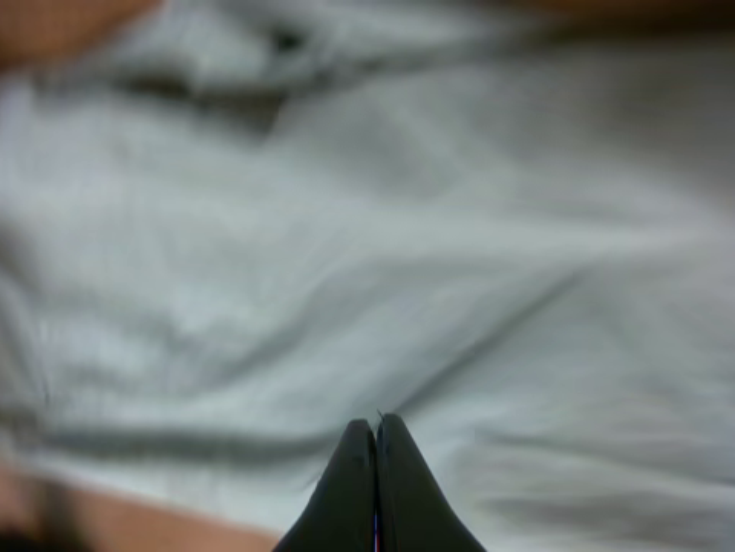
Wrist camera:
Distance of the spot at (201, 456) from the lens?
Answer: ~12.0 inches
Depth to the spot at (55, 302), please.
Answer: ~13.0 inches
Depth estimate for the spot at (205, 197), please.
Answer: ~9.6 inches
